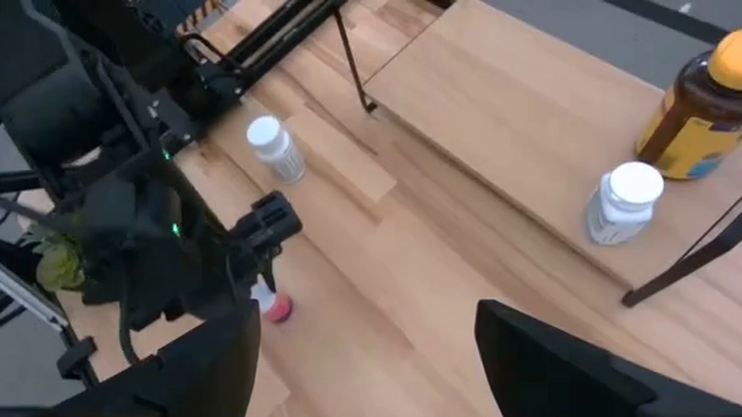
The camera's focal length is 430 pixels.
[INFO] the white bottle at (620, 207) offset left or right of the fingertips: right: 0.234 m
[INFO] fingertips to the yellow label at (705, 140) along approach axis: 0.273 m
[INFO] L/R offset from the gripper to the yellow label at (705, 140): right: 0.304 m
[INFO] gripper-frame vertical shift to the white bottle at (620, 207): down: 0.046 m
